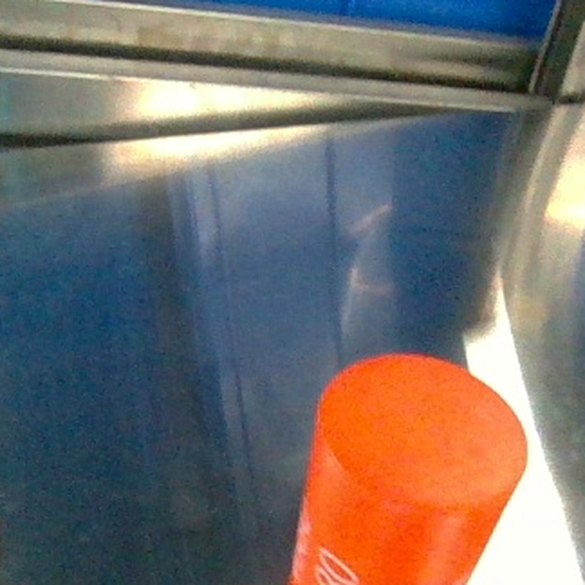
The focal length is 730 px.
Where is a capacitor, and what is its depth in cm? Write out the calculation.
Location: (410, 517)
Endpoints: (308, 475), (479, 556)
Size in pixels = sqrt((479 - 308)**2 + (556 - 475)**2) = 189 px
Actual size ~ 4.4 cm
Depth = focal length * actual size / size in pixels = 730 * 4.4 / 189 = 17.0 cm
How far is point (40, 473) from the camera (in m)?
0.26
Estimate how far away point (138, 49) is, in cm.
46.8
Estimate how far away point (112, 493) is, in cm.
25.8
